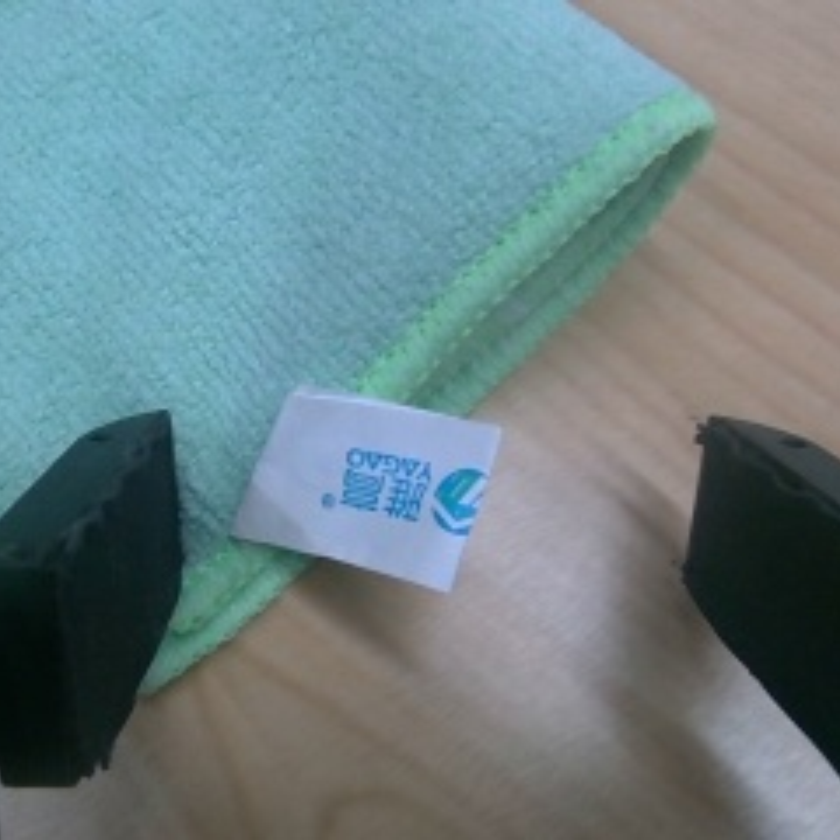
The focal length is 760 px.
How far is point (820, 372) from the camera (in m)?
0.12
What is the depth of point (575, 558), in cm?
10.8
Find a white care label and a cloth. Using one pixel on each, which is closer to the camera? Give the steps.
White care label: at (369, 484), depth ≈ 8.8 cm
Cloth: at (183, 204), depth ≈ 11.6 cm
Comparison: 8.8 < 11.6
Answer: white care label
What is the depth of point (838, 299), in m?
0.12
